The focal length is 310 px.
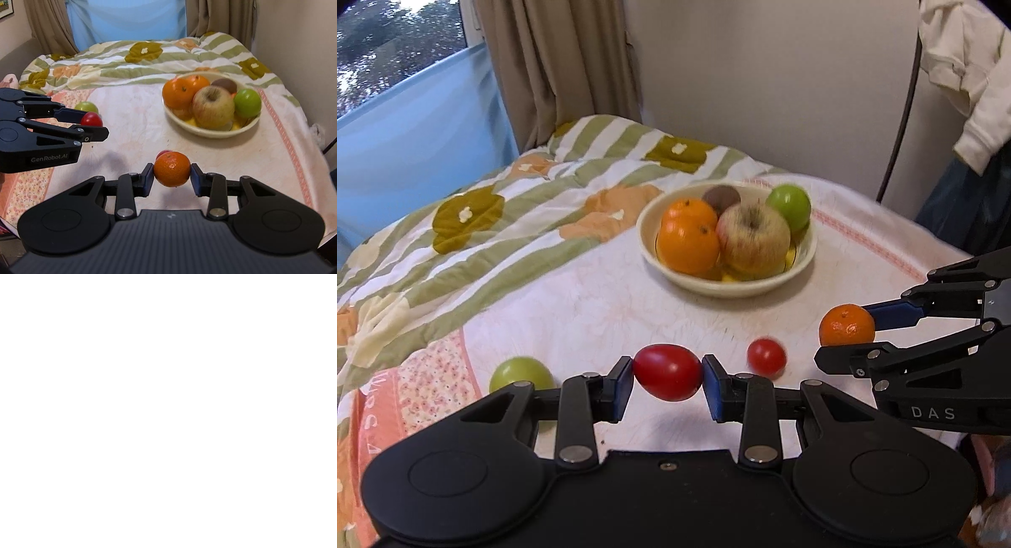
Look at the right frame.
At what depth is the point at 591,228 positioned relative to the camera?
708 millimetres

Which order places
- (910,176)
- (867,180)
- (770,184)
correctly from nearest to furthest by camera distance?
(770,184) < (910,176) < (867,180)

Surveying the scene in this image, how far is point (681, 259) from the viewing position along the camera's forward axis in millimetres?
271

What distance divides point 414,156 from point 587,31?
2.972 feet

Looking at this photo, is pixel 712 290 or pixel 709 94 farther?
pixel 709 94

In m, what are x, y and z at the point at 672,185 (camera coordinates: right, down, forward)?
(0.007, -0.281, 0.800)

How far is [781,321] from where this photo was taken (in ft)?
0.916

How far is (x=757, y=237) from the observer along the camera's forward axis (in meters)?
0.270

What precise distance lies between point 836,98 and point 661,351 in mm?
961

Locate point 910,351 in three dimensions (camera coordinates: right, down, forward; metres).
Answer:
(0.108, 0.026, 0.109)

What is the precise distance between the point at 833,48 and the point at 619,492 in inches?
40.57

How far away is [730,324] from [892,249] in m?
0.257

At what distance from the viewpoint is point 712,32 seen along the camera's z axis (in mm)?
836

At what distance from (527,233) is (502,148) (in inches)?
32.78

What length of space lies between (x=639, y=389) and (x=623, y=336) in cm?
5.6

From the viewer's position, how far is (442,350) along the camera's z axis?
28.0 cm

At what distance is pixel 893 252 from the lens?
1.094ft

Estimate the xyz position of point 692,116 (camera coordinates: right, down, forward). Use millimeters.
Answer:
(97, -742, 1180)

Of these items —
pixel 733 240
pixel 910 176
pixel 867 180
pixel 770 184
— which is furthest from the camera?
pixel 867 180

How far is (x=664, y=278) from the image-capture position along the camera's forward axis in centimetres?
32.8

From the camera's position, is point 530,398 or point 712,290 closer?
point 530,398

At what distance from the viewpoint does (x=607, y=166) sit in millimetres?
849

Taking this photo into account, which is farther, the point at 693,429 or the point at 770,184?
the point at 770,184
